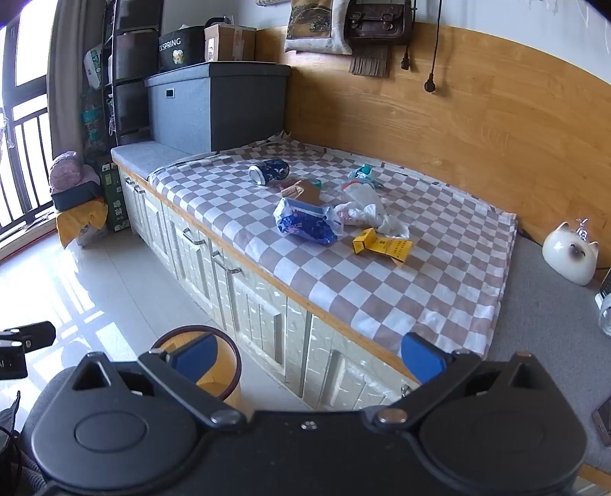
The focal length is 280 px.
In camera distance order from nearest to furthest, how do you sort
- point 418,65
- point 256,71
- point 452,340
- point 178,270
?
point 452,340 → point 418,65 → point 256,71 → point 178,270

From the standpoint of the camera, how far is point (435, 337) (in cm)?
36.0

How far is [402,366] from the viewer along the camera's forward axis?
1.245 feet

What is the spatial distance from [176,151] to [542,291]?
1341mm

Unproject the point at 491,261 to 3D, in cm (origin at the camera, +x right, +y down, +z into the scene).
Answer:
(39.0, -0.5, 52.9)

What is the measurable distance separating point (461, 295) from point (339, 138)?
2.506ft

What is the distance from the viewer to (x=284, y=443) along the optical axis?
4.8 centimetres

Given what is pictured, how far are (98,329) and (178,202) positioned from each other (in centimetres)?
73.8

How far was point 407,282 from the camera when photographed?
1.499ft

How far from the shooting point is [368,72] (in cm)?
74.9

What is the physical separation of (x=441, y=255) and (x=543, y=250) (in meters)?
0.375

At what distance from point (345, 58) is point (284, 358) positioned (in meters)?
0.986

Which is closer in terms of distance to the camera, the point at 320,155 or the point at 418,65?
the point at 418,65

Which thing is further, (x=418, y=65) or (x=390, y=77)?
(x=390, y=77)

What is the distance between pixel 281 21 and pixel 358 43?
1.558 ft

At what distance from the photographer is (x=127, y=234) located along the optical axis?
1477 millimetres

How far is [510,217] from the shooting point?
2.209 feet

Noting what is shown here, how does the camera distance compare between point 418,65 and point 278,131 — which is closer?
point 418,65

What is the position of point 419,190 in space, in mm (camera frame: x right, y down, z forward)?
(325, -225, 800)

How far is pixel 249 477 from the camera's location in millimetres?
38

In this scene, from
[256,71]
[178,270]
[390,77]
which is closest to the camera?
[390,77]

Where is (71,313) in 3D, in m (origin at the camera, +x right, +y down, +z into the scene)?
(-1.119, 0.229, 0.952)

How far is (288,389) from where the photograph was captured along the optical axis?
833 millimetres
